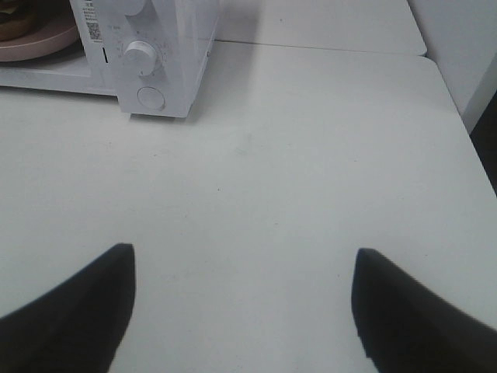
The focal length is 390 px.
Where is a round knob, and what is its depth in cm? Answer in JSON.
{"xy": [140, 54], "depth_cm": 44.8}
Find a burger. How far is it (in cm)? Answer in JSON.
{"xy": [18, 13], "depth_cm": 55.8}
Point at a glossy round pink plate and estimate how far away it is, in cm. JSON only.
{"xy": [56, 31], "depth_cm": 55.7}
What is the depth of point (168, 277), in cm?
38.2
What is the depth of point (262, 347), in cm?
33.7
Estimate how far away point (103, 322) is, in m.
0.091
